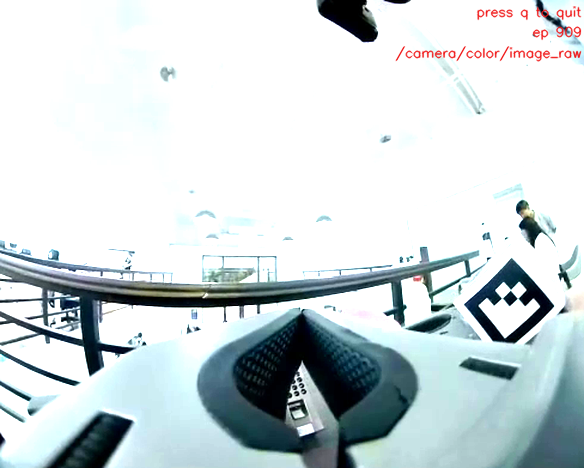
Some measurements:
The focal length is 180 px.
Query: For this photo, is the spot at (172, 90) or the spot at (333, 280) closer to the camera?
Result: The nearer one is the spot at (333, 280).
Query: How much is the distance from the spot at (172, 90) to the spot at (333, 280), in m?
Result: 3.27 meters
